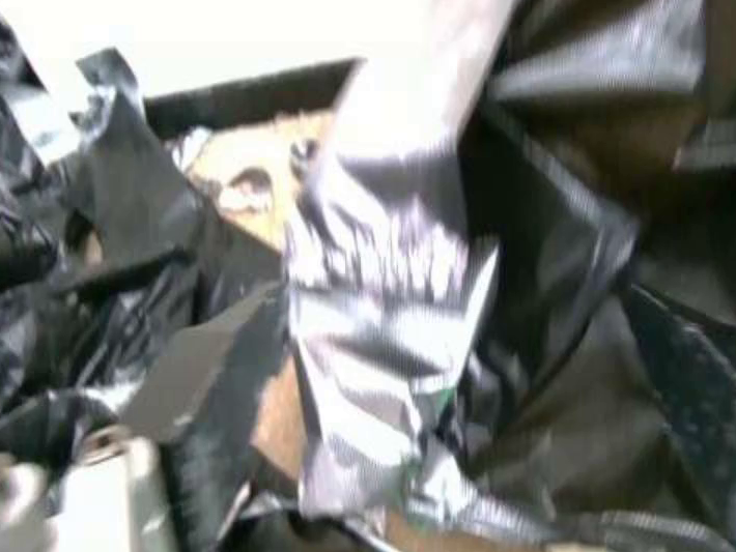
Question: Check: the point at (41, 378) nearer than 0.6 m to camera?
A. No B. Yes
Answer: B

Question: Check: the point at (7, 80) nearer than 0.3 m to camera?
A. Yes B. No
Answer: B

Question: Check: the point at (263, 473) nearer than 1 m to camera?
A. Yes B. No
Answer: A

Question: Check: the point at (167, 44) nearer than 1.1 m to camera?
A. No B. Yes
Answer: B

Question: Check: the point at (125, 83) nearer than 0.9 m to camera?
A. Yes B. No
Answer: A

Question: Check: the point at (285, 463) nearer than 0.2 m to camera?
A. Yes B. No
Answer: B

